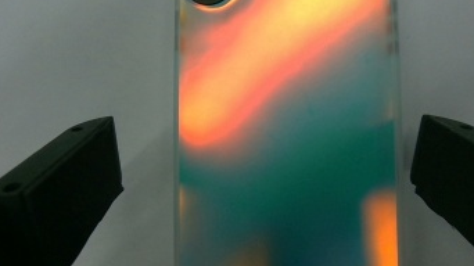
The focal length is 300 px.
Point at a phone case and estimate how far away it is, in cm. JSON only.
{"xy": [288, 57], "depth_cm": 11.0}
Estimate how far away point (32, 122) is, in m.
0.12
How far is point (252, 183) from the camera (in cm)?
10.8
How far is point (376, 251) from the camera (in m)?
0.10
